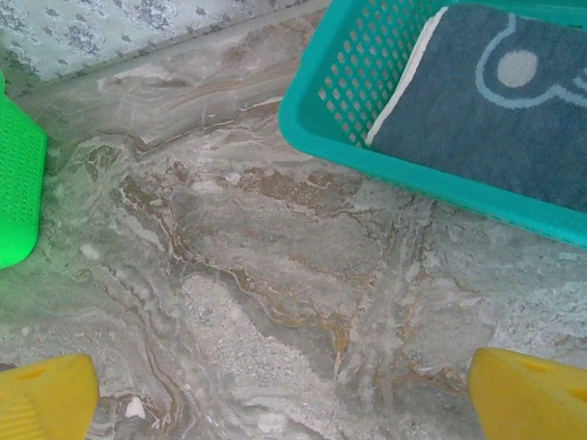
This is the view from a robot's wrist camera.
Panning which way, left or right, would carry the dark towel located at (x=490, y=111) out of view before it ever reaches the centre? left
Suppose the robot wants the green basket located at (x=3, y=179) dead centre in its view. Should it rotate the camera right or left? left
